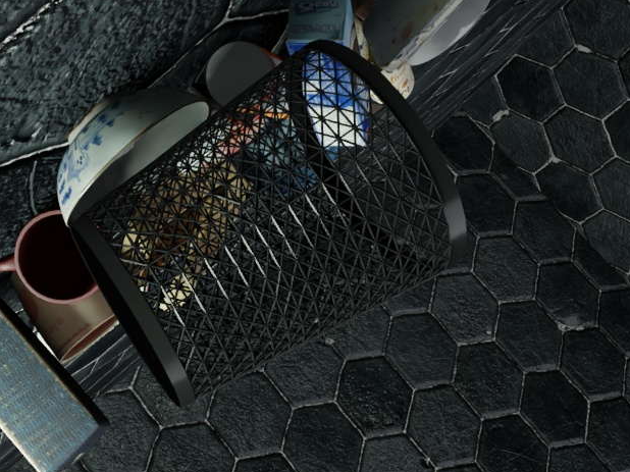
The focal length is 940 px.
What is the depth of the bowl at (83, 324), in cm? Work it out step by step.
Edge pixels: (40, 339), (106, 297)
Real span across the line of sight ≈ 9.9 cm
Apparent span = √((106 - 40)² + (339 - 297)²) = 78 px
Depth = focal length × real span / apparent span = 940 × 9.9 / 78 = 119.3 cm
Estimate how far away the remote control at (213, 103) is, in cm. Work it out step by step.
Edge pixels: (194, 83), (240, 114)
Real span across the line of sight ≈ 5.5 cm
Apparent span = √((240 - 194)² + (114 - 83)²) = 55 px
Depth = focal length × real span / apparent span = 940 × 5.5 / 55 = 94.0 cm
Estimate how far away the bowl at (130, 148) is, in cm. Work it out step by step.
Edge pixels: (58, 205), (203, 99)
Real span across the line of sight ≈ 14.5 cm
Apparent span = √((203 - 58)² + (205 - 99)²) = 180 px
Depth = focal length × real span / apparent span = 940 × 14.5 / 180 = 75.7 cm
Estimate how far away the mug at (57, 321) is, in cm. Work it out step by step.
Edge pixels: (15, 270), (68, 359)
Real span across the line of sight ≈ 10.9 cm
Apparent span = √((68 - 15)² + (359 - 270)²) = 104 px
Depth = focal length × real span / apparent span = 940 × 10.9 / 104 = 98.5 cm
